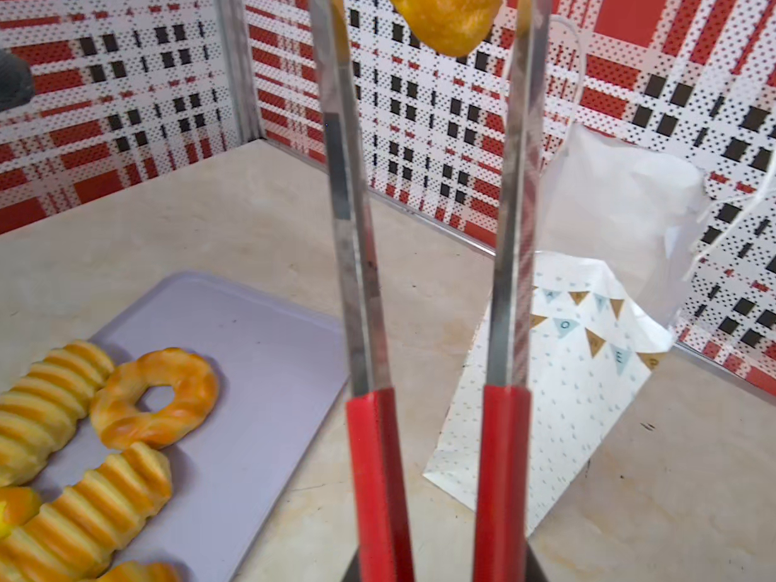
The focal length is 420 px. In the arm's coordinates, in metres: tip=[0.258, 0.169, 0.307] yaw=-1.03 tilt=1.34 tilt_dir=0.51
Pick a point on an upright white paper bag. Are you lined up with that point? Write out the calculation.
Upright white paper bag: at (568, 383)
Going straight down, the gripper lands at: (437, 550)
Offset right in the picture ≈ 0.098 m
Offset up in the picture ≈ 0.138 m
Picture right, in the arm's axes = (cos(yaw), sin(yaw)) = (cos(-1.03), sin(-1.03)) = (0.515, -0.857)
Picture up, in the arm's axes = (-sin(yaw), cos(yaw)) = (0.857, 0.515)
Move = offset right * picture right + offset up * picture up = 0.098 * (0.515, -0.857) + 0.138 * (0.857, 0.515) = (0.169, -0.013) m
Goal = tip + move = (0.258, 0.169) + (0.169, -0.013) = (0.427, 0.156) m
Length of the move = sqrt(0.169^2 + (-0.013)^2) = 0.169 m
Lined up (within 0.02 m)? 0.169 >= 0.02, so no
